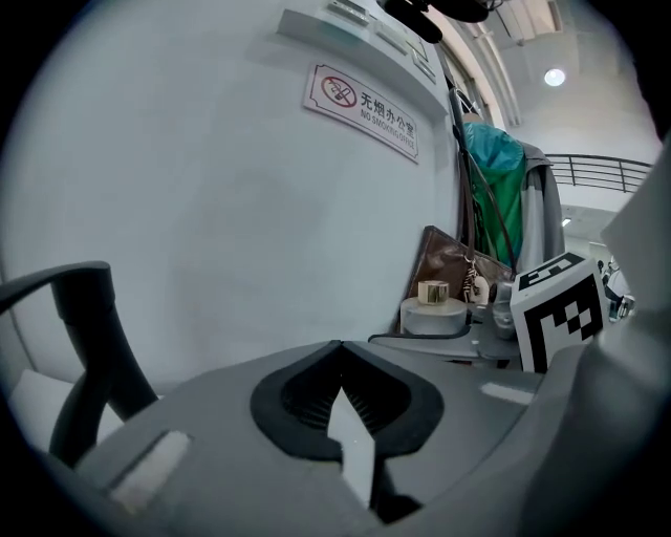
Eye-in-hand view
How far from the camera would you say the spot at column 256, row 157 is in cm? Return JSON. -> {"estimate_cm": 14.2}
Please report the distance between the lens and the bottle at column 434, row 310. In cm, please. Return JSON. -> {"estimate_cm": 12.6}
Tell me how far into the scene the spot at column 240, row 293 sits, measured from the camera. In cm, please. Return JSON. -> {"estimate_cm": 15.8}
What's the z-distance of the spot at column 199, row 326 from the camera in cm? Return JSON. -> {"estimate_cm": 13.7}
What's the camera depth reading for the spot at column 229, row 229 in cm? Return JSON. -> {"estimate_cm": 14.3}
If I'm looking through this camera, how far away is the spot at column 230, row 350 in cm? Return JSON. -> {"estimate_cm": 15.7}
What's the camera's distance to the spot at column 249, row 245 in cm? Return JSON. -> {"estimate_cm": 15.6}
